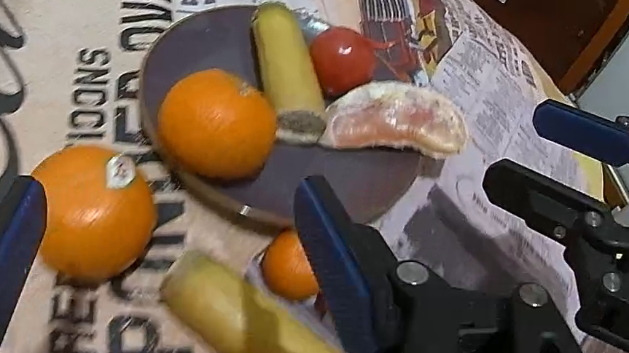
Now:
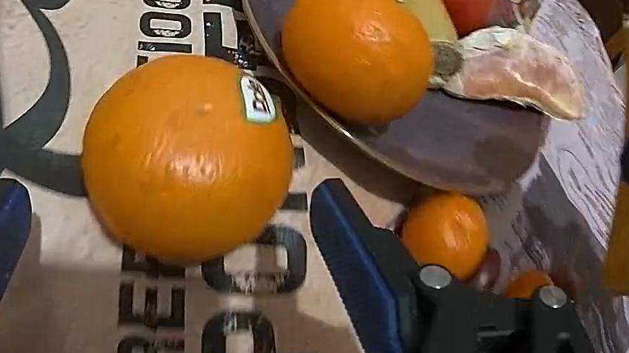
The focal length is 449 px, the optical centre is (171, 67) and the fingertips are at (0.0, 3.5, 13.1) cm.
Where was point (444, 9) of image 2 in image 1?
[316, 78]
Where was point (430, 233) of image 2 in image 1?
[283, 259]
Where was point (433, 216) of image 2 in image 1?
[286, 246]
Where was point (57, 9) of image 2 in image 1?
[11, 114]
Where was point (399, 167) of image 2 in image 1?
[254, 211]
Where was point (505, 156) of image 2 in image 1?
[380, 192]
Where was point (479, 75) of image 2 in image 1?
[353, 128]
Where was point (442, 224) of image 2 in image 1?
[291, 253]
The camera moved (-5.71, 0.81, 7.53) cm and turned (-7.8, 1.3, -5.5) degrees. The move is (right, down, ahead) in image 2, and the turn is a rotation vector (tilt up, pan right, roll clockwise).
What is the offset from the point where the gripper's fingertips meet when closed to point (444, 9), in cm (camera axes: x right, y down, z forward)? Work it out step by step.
Same point in image 1: (316, 78)
Lens distortion: too large to triangulate
Estimated depth ≈ 19.9 cm
Right of the camera ≈ 14.1 cm
Down from the camera ≈ -3.0 cm
Offset = (right, down, depth) - fingertips = (14.1, -3.0, 19.9) - (0.0, 3.5, 13.1) = (14.1, -6.5, 6.8) cm
Would the fingertips close on that exact spot? no
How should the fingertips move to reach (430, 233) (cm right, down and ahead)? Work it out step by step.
Same point in image 1: (283, 259)
Lens distortion: too large to triangulate
Estimated depth ≈ 13.8 cm
Right of the camera ≈ 9.6 cm
Down from the camera ≈ 6.2 cm
Offset = (right, down, depth) - fingertips = (9.6, 6.2, 13.8) - (0.0, 3.5, 13.1) = (9.6, 2.7, 0.7) cm
Would the fingertips close on that exact spot? no
